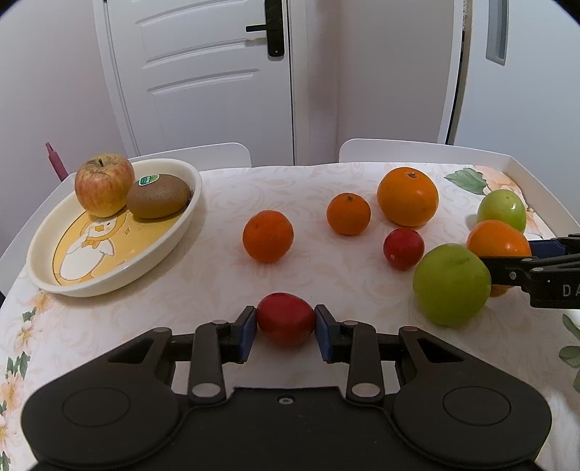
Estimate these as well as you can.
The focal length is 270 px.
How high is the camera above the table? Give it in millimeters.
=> 153
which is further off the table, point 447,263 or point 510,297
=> point 447,263
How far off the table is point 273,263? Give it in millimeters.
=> 0
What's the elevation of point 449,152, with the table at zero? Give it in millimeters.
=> 28
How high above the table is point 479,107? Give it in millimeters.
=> 86
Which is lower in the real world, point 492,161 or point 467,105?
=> point 492,161
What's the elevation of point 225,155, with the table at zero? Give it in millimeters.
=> 22
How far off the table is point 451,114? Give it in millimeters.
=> 60
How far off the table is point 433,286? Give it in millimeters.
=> 30
